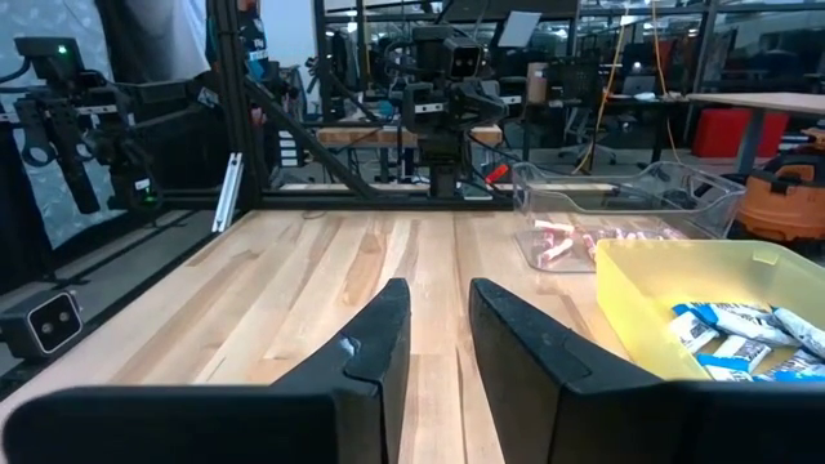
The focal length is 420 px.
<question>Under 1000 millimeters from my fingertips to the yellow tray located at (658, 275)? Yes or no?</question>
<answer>Yes.</answer>
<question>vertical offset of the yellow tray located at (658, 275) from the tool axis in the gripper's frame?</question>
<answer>Down by 149 millimeters.</answer>
